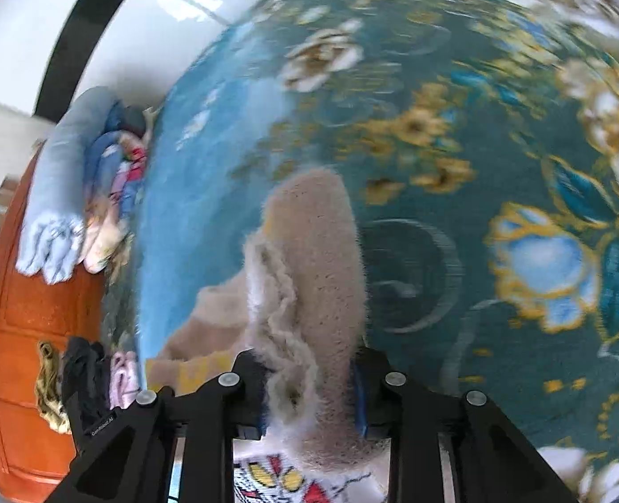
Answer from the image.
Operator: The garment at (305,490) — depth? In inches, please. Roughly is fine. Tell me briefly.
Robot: The garment at (305,490) has a depth from the camera of 7 in.
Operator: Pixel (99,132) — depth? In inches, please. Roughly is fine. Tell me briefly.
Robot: Pixel (99,132) has a depth from the camera of 29 in.
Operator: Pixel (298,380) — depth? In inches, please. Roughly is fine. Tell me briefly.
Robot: Pixel (298,380) has a depth from the camera of 4 in.
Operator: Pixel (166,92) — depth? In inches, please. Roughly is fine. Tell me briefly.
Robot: Pixel (166,92) has a depth from the camera of 43 in.
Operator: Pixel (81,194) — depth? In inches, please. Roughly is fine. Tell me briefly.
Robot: Pixel (81,194) has a depth from the camera of 25 in.
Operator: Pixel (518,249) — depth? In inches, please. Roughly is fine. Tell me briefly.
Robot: Pixel (518,249) has a depth from the camera of 5 in.
